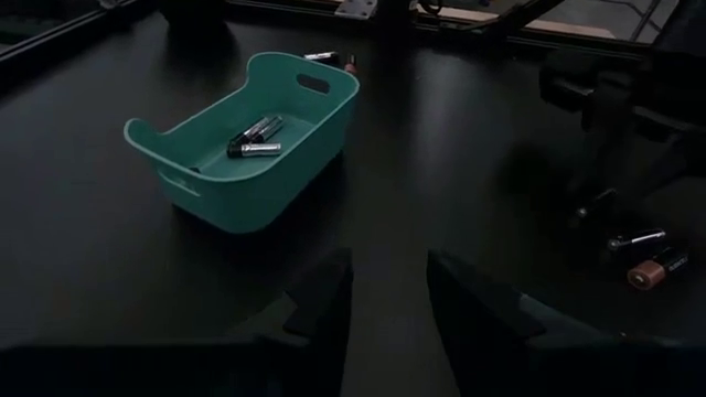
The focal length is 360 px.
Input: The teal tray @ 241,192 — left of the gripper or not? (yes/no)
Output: yes
